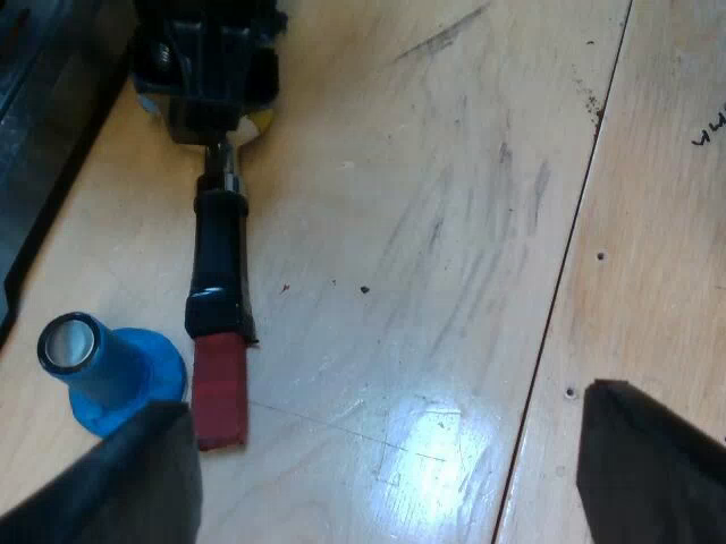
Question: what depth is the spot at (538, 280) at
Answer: 33.3 cm

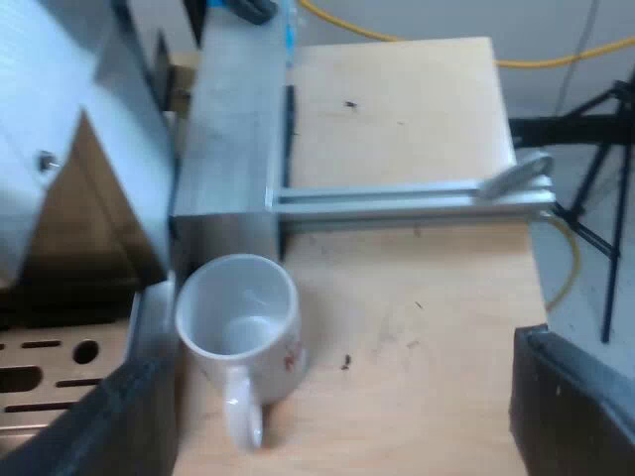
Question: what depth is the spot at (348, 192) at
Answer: 53.7 cm

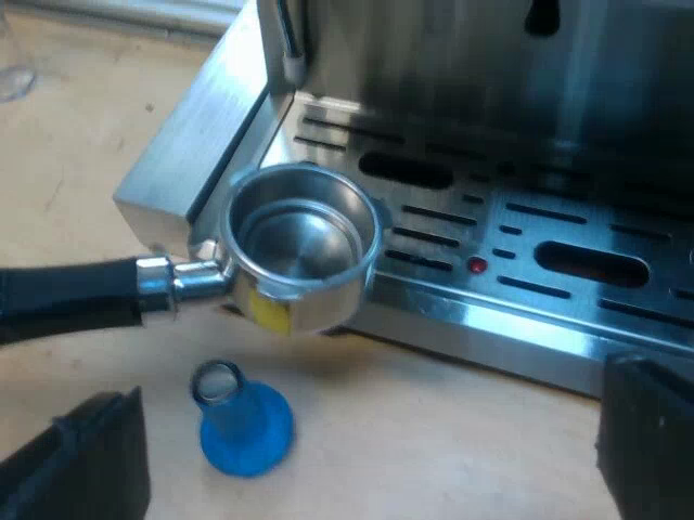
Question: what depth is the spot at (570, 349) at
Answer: 31.8 cm

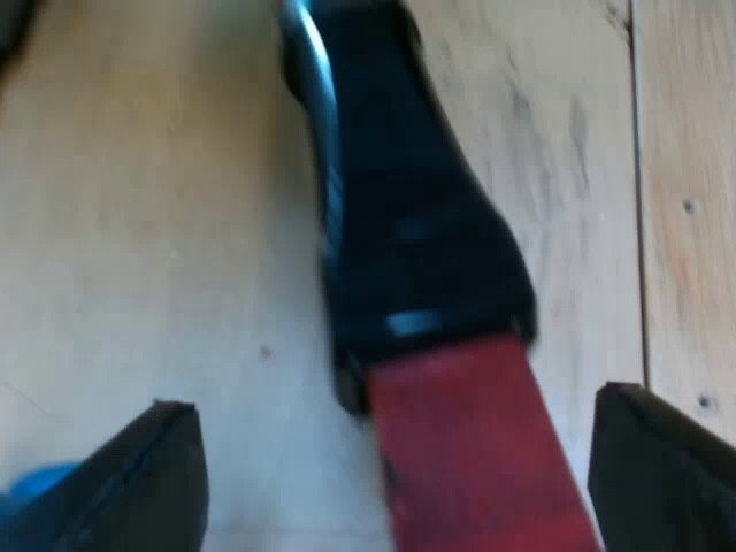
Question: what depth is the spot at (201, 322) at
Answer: 24.2 cm

